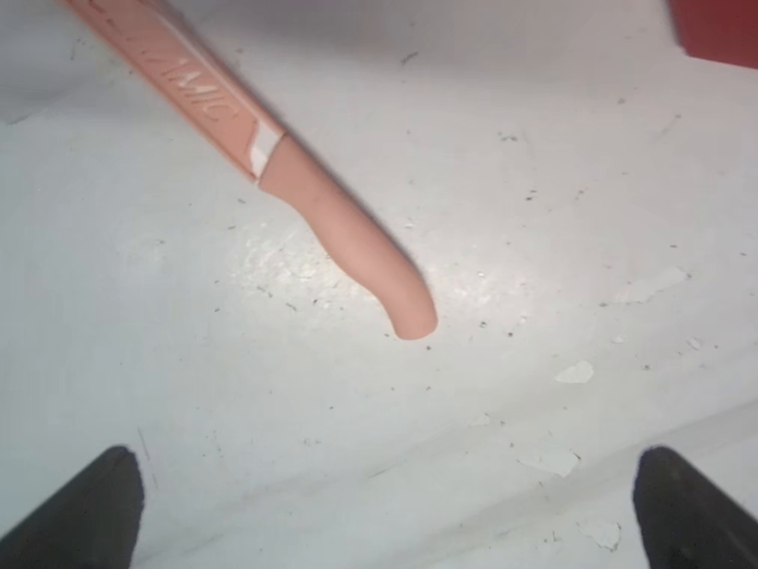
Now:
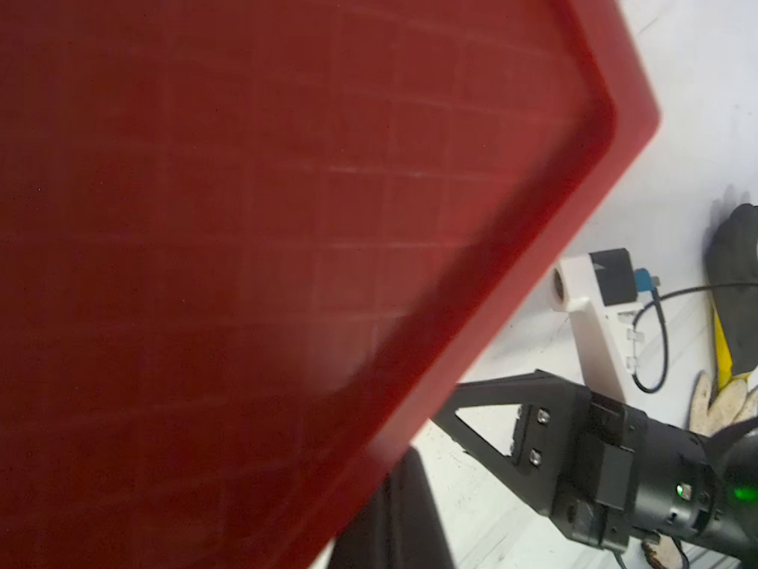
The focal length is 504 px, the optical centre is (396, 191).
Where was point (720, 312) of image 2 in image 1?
out of view
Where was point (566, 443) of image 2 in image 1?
out of view
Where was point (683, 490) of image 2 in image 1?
out of view
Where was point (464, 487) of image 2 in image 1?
out of view
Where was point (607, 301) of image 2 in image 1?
out of view
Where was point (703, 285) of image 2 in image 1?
out of view
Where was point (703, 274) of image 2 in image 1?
out of view
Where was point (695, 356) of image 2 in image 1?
out of view
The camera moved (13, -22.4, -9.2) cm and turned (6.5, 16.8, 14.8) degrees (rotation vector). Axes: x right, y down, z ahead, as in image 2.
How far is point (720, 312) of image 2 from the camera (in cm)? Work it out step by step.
Match in image 1: out of view, so can't triangulate
Depth by eye ≈ 52.0 cm
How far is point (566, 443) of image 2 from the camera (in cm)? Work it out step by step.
Match in image 1: out of view, so can't triangulate
Depth by eye ≈ 28.9 cm
